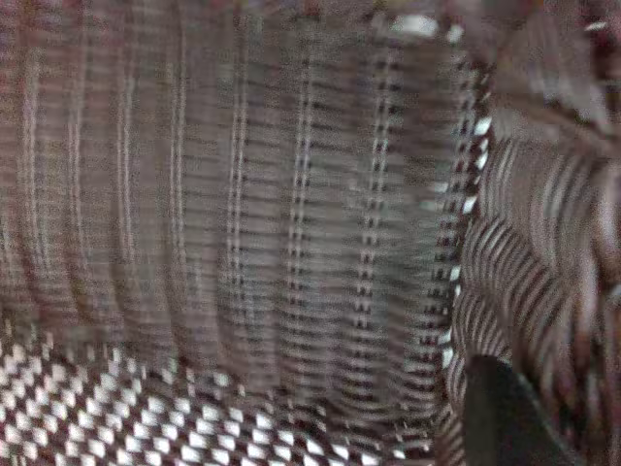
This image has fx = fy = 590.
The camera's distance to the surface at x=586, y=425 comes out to one hundred four millimetres.
